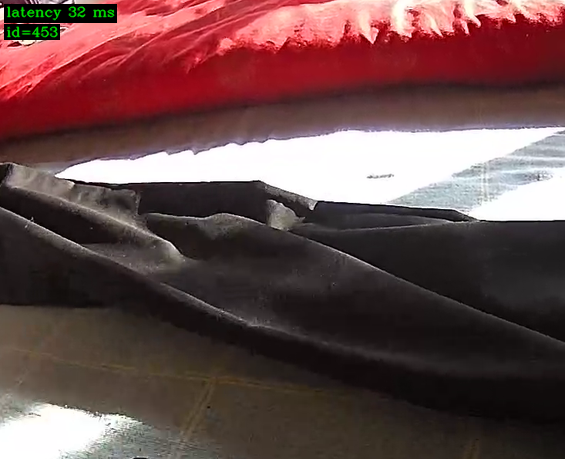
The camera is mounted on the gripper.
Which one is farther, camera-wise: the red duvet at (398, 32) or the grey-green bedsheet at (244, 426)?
the red duvet
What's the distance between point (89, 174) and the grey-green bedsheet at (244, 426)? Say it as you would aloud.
forty-seven centimetres
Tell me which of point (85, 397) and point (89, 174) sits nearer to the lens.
point (85, 397)
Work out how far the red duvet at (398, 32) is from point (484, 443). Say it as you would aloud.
fifty-three centimetres
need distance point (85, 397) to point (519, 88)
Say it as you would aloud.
fifty-eight centimetres
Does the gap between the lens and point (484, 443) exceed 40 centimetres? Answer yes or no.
no
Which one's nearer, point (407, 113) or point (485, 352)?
point (485, 352)
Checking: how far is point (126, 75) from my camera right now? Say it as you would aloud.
seventy-eight centimetres
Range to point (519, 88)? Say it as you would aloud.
sixty-four centimetres
